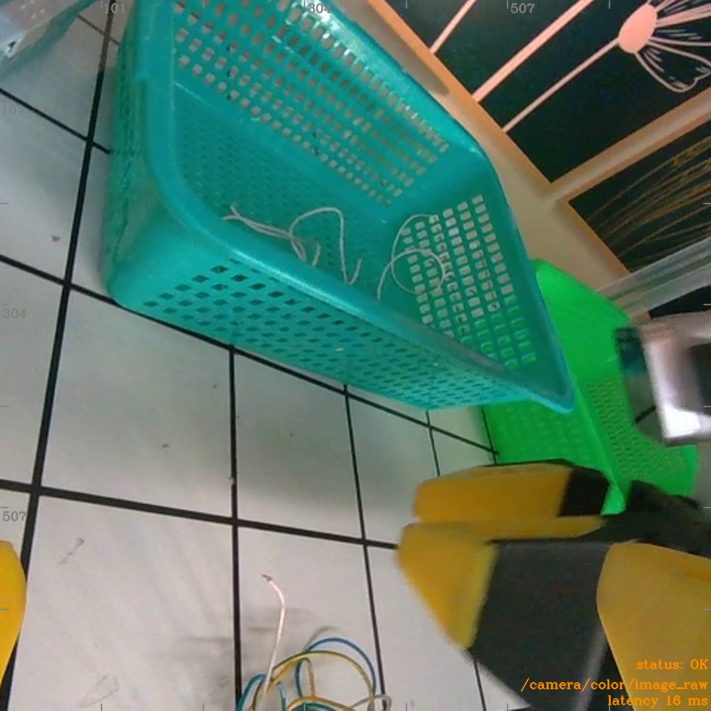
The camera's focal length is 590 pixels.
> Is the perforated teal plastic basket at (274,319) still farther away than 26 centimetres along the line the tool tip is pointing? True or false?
False
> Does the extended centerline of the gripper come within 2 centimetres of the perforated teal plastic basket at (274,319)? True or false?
False
